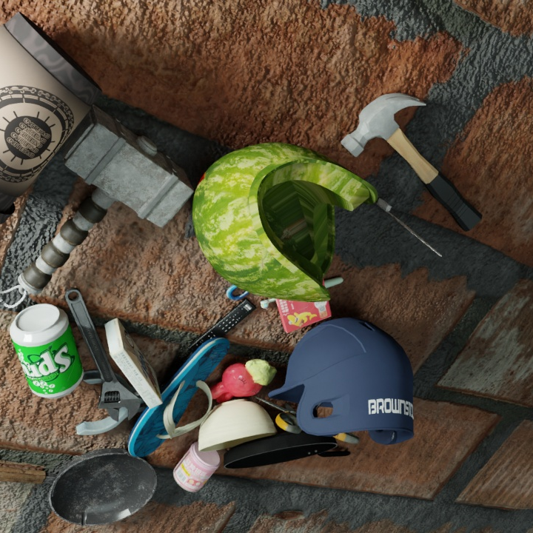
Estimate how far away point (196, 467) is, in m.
1.305
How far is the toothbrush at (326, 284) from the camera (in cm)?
120.7
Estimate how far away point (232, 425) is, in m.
1.242
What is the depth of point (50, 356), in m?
1.026
